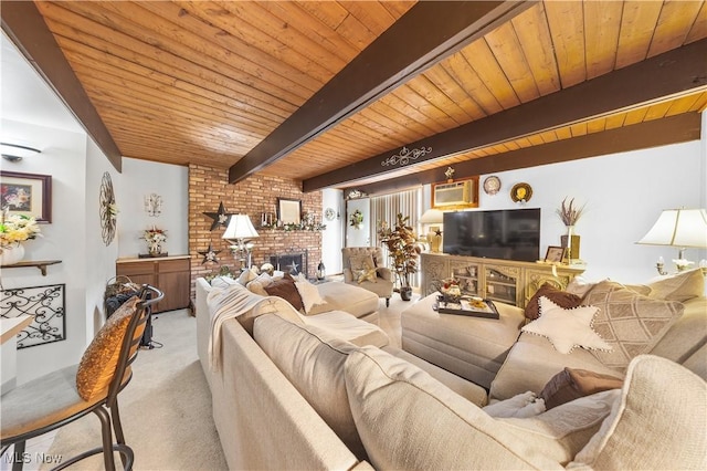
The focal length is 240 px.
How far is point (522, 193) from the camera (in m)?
3.510
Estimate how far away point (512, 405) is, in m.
0.887
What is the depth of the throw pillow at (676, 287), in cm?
146.4
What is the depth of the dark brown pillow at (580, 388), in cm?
79.6
